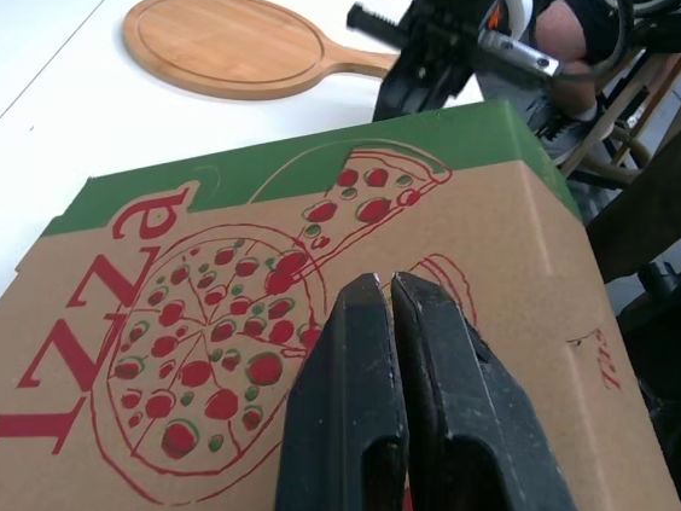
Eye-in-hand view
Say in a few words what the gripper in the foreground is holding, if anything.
Nothing visible between its jaws.
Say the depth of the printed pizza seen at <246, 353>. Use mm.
132 mm.
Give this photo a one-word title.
Pizza
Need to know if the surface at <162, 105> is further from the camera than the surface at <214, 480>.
Yes.
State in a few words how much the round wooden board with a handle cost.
Can't tell from the photo.
